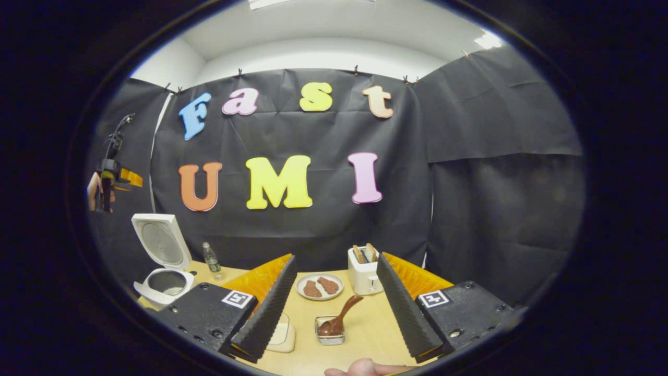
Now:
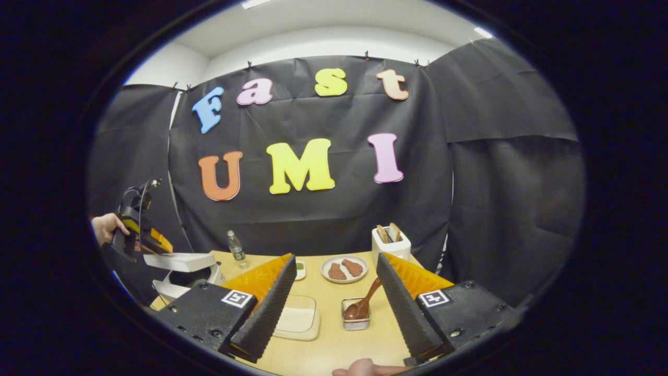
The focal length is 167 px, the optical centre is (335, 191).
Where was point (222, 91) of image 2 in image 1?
[209, 97]
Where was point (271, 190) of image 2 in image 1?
[248, 205]
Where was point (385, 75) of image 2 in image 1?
[371, 91]
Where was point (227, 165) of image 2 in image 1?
[207, 175]
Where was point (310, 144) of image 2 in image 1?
[290, 160]
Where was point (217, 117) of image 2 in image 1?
[201, 124]
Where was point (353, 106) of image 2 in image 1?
[336, 123]
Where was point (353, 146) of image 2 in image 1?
[332, 165]
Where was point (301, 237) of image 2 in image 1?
[276, 254]
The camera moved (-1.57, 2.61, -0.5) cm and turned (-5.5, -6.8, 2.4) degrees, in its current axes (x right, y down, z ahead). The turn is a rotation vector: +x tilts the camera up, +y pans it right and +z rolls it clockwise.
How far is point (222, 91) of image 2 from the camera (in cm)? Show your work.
Same point in image 1: (209, 97)
Lens distortion: too large to triangulate
Depth by eye: about 70.7 cm
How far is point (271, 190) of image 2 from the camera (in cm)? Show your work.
Same point in image 1: (248, 205)
Lens distortion: too large to triangulate
Depth by eye: about 86.7 cm
